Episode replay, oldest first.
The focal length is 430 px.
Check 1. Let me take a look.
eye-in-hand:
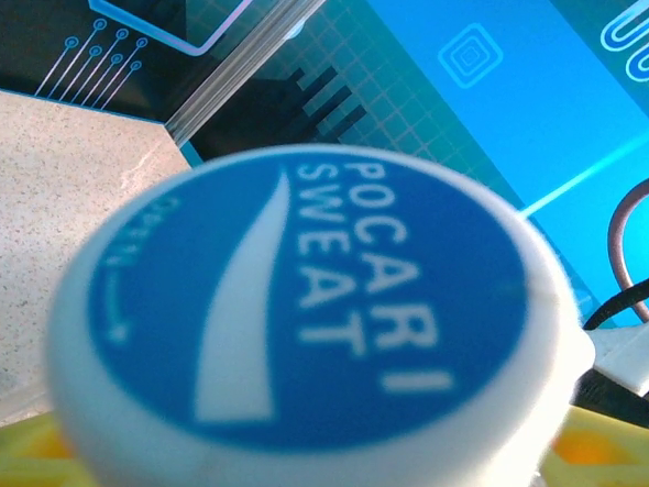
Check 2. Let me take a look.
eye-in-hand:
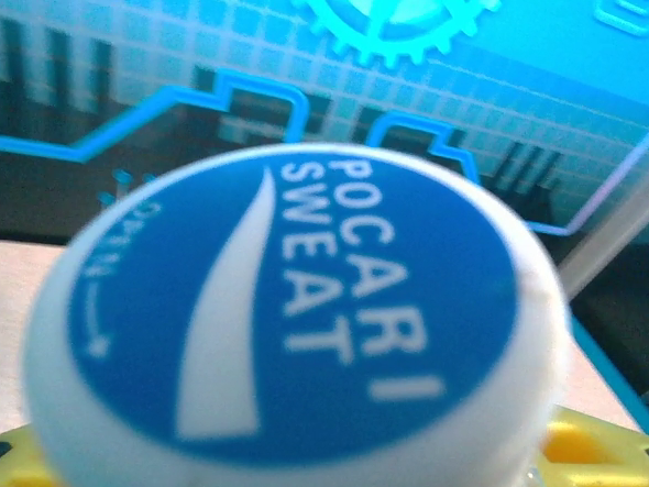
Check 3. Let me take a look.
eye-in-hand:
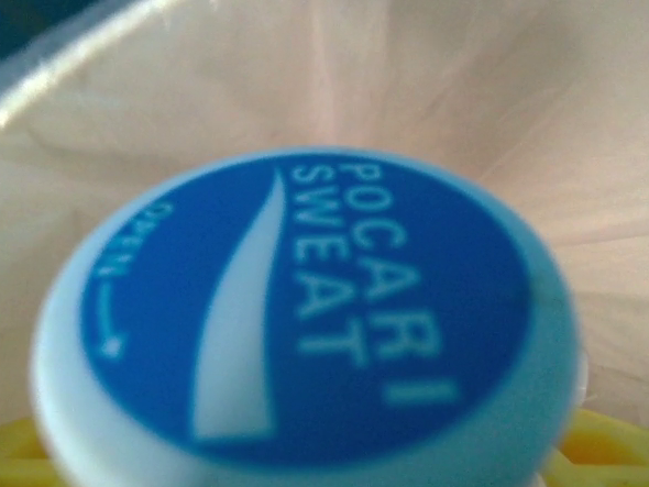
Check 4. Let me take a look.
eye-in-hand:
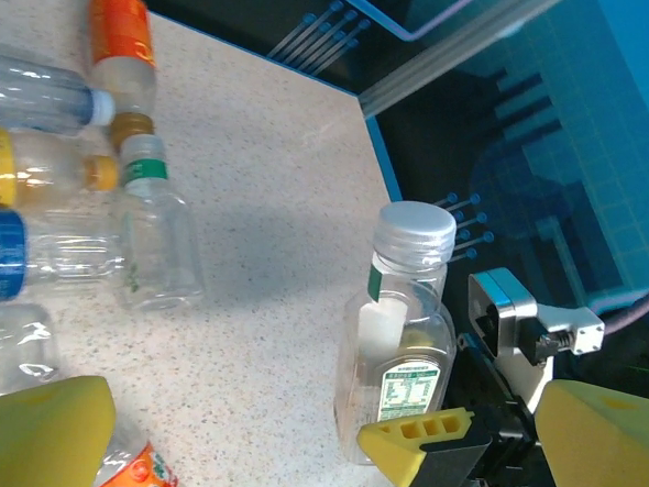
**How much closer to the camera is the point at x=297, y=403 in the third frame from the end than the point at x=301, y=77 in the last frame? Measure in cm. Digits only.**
67.1

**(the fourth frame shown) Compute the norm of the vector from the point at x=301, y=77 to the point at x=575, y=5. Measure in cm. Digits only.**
44.6

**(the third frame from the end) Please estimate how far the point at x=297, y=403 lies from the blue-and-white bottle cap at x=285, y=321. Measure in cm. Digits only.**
1.2

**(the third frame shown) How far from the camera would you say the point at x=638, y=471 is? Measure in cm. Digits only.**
5.7

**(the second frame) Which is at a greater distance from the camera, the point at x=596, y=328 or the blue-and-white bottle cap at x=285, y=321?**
point at x=596, y=328

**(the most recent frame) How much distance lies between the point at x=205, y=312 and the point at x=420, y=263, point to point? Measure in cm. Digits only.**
28.3

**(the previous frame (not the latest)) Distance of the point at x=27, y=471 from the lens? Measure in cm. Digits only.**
5.7

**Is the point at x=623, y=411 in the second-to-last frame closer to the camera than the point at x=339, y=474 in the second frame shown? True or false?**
False

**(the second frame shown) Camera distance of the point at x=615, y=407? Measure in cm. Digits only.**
72.0

